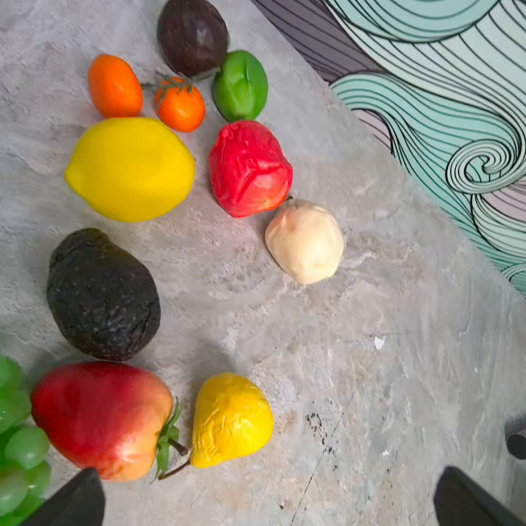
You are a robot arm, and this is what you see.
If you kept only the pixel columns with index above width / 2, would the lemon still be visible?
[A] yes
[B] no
B
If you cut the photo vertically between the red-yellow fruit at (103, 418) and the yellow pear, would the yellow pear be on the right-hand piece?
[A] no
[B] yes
B
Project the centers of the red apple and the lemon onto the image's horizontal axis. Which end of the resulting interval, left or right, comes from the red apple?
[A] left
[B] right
B
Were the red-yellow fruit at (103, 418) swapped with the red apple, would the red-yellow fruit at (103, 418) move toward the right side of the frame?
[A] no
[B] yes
B
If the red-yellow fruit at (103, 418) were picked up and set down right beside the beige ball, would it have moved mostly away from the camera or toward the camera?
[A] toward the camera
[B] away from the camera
B
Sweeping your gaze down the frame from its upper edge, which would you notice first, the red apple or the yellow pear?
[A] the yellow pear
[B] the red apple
B
